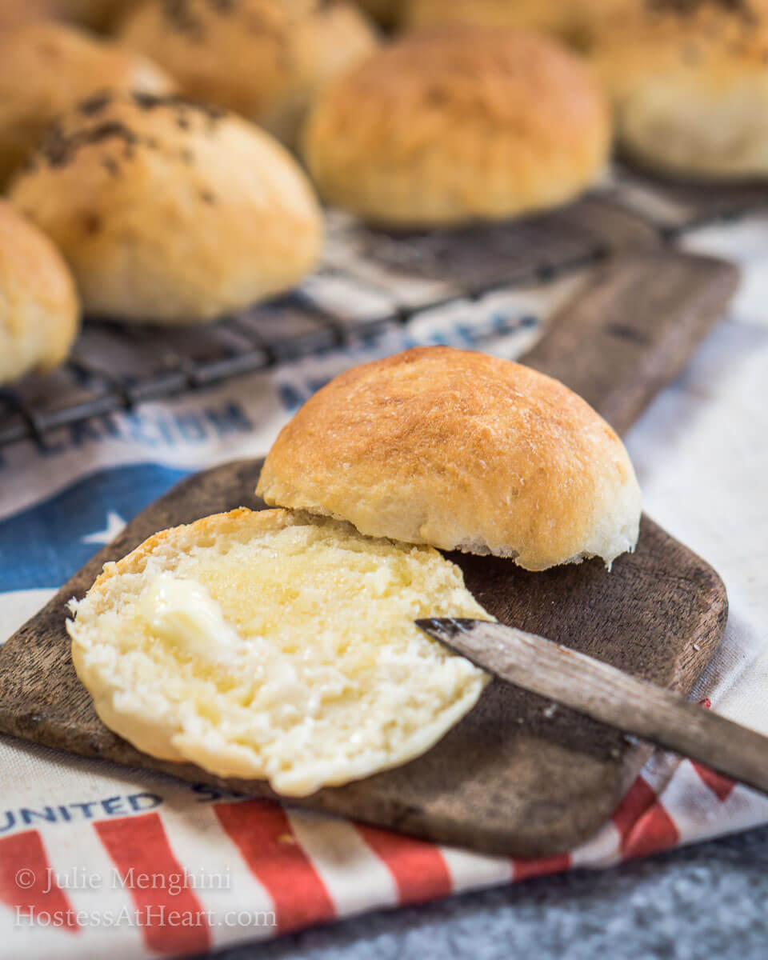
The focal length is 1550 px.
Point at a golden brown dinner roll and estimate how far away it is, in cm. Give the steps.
Location: (459, 459)
Edge pixels: (280, 433), (638, 490)
Apparent span = sqrt((638 - 280)^2 + (490 - 433)^2) = 363 px
Actual span ≈ 7.0 cm
Distance from the camera = focal length * actual span / apparent span = 1550 * 7.0 / 363 = 29.9 cm
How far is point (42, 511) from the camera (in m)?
0.362
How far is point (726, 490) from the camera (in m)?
0.371
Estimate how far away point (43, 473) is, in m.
0.375
